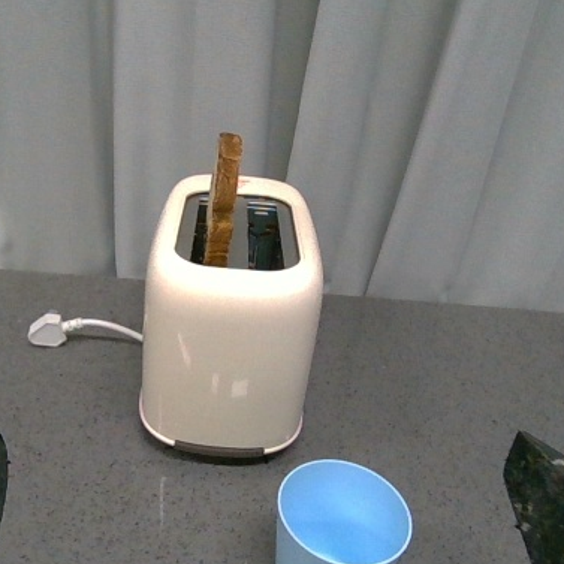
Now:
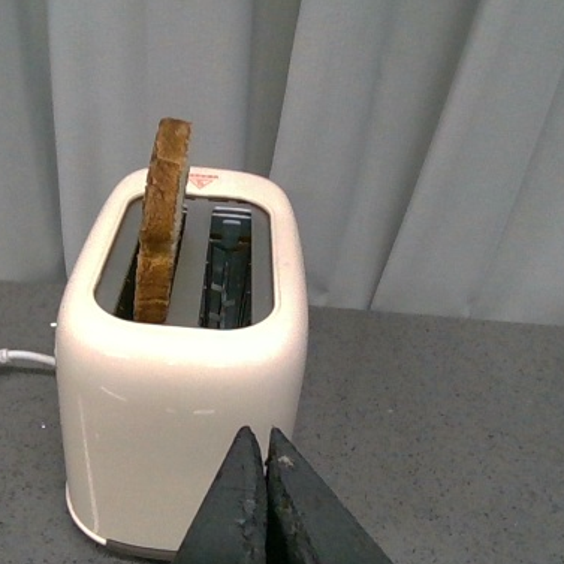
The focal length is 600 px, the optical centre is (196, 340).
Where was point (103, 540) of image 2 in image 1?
[172, 441]
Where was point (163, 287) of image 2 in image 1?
[225, 244]
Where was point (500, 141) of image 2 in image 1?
[463, 156]
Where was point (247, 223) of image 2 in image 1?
[273, 213]
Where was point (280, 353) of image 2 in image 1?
[305, 288]
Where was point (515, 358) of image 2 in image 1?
[484, 331]
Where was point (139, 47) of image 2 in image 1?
[185, 85]
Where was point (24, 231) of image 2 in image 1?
[83, 231]
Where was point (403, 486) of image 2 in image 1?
[394, 416]
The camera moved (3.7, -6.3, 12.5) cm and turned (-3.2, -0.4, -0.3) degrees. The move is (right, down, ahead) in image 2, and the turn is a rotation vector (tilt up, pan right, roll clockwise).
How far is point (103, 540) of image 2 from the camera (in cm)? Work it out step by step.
Match in image 1: (172, 441)
Lens distortion: small
With the camera's turn undone = (172, 441) rotated by (3.2, 0.4, 0.3) degrees = (176, 407)
Parallax in y = 407 - 540 = -133 px
Pixels from centre = 407 - 340 = 67 px
Depth = (focal length · move down - pixels from centre · move ahead) / parallax = (600 · (-6.3) - 67 · 12.5) / (-133) = (-3780 - 837.5) / (-133) = -4617.5 / (-133) = 34.7 cm
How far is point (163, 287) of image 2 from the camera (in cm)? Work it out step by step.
Match in image 1: (225, 244)
Lens distortion: small
With the camera's turn undone = (225, 244) rotated by (3.2, 0.4, 0.3) degrees = (230, 209)
Parallax in y = 209 - 287 = -78 px
Pixels from centre = 209 - 340 = -131 px
Depth = (focal length · move down - pixels from centre · move ahead) / parallax = (600 · (-6.3) - (-131) · 12.5) / (-78) = (-3780 - (-1637.5)) / (-78) = -2142.5 / (-78) = 27.5 cm
